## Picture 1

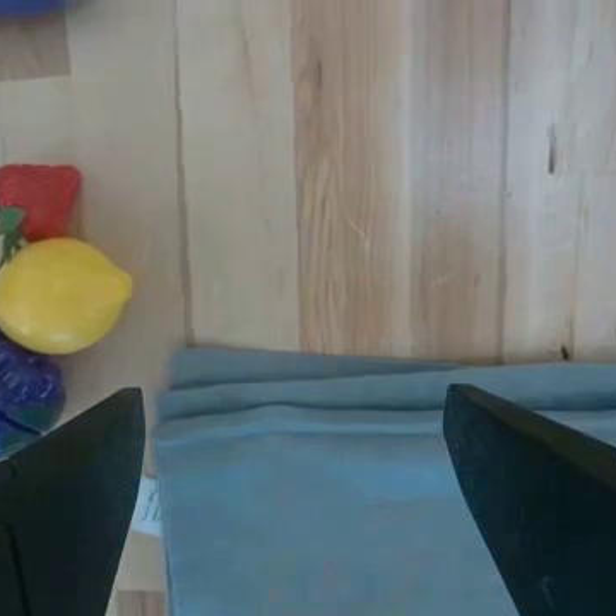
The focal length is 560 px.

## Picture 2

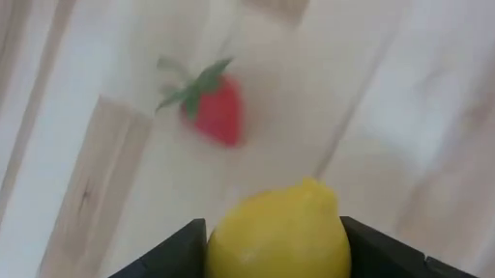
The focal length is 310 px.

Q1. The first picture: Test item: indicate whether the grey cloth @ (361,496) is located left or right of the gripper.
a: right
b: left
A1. a

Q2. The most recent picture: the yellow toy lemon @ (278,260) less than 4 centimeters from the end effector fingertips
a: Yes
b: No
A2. a

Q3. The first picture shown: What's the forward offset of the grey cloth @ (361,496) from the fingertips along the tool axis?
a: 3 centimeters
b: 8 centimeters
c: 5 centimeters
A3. b

